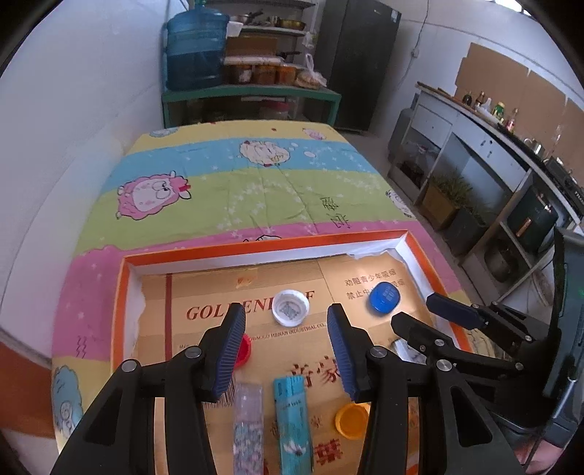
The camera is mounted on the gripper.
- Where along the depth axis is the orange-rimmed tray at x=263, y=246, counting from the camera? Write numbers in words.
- Eight inches.
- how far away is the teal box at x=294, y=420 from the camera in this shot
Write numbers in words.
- Five inches.
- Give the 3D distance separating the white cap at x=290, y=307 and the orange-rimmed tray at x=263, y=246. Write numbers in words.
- Two inches.
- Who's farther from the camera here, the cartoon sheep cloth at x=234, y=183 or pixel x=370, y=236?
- The cartoon sheep cloth at x=234, y=183.
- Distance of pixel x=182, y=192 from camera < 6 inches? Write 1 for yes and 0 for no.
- 0
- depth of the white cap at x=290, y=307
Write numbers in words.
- Seven inches.
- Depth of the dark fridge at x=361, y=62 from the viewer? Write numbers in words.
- Fifty-six inches.
